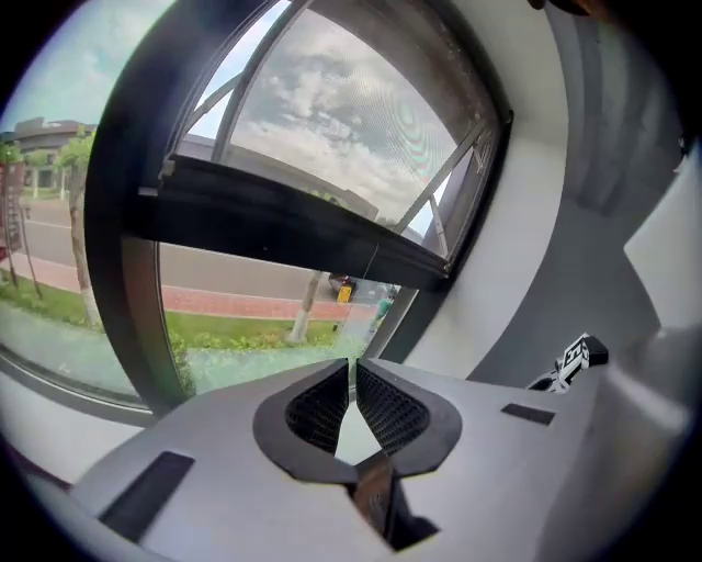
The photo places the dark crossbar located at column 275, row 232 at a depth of 263 mm.
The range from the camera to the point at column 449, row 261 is 589 mm.
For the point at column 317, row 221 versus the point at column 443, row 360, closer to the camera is the point at column 317, row 221.
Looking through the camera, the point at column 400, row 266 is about 456 mm away.
